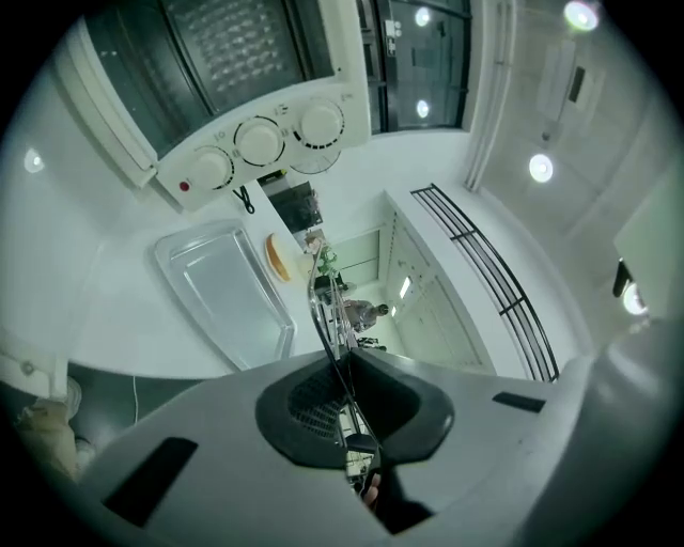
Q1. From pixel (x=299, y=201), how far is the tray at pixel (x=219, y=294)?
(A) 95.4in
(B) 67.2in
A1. (A)

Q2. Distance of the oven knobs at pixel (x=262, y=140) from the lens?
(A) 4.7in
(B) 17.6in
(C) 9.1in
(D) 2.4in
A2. (A)

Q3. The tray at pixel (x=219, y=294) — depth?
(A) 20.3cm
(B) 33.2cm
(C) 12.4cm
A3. (A)

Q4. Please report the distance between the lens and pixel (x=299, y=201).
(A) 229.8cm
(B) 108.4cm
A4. (A)

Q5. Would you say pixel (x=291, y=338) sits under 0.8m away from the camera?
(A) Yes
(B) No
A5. (A)

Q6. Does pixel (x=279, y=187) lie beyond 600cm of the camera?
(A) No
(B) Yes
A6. (A)

